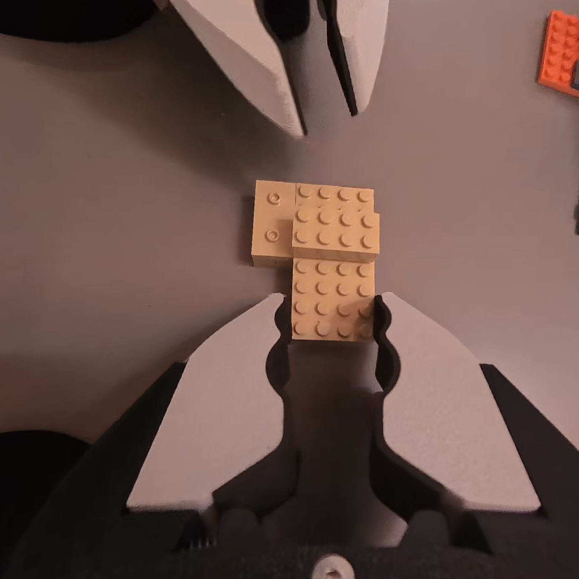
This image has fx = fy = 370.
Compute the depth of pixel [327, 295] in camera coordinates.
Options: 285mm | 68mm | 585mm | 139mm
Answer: 139mm
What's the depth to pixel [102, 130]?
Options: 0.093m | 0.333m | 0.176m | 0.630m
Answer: 0.176m
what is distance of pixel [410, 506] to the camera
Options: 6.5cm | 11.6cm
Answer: 6.5cm
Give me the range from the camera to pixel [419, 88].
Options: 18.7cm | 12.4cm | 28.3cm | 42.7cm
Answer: 18.7cm
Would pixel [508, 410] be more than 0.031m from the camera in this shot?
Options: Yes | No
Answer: Yes
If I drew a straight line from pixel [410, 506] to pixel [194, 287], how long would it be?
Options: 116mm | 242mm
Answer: 116mm
